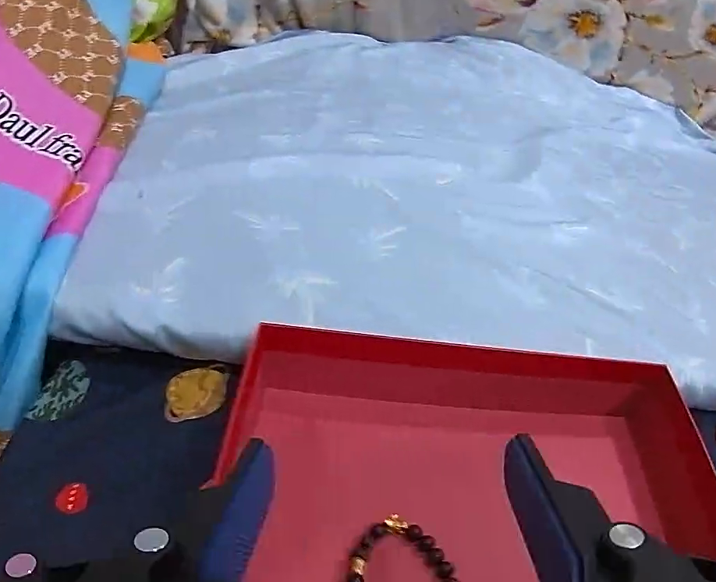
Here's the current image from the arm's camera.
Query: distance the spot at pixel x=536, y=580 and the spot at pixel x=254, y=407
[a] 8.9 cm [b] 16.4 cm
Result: [b] 16.4 cm
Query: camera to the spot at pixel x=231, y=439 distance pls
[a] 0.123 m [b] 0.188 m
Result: [b] 0.188 m
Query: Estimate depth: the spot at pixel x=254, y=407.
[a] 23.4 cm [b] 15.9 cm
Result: [a] 23.4 cm
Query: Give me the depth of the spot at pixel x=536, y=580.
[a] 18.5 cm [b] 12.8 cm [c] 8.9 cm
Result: [a] 18.5 cm
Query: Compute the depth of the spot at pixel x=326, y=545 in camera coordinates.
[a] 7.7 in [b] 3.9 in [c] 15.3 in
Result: [a] 7.7 in
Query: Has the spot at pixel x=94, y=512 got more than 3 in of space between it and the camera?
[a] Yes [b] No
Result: [a] Yes
